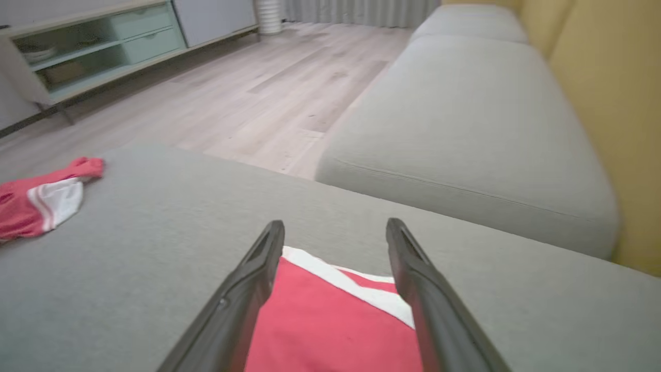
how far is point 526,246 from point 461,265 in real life Roughly 9.9 centimeters.
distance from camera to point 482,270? It's roughly 28.7 centimeters from the lens.
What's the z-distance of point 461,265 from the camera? It's 29.2 centimeters away.
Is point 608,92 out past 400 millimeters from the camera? yes
